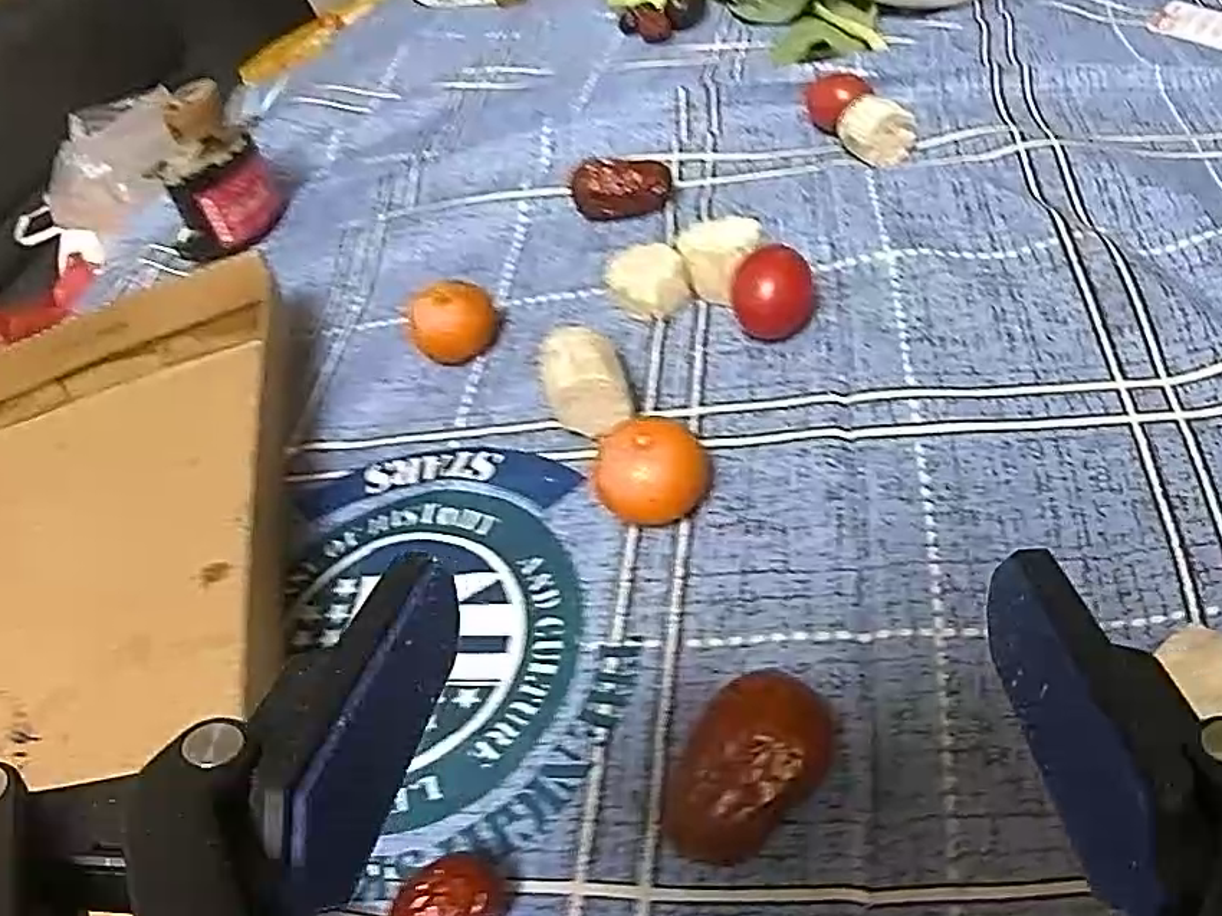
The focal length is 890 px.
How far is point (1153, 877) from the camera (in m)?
0.06
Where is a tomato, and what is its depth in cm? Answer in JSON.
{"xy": [777, 278], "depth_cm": 29.6}
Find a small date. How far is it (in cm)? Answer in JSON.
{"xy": [608, 187], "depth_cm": 36.8}
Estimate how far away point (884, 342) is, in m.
0.30
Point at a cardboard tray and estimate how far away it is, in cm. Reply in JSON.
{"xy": [65, 577], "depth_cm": 25.5}
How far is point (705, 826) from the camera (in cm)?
16.9
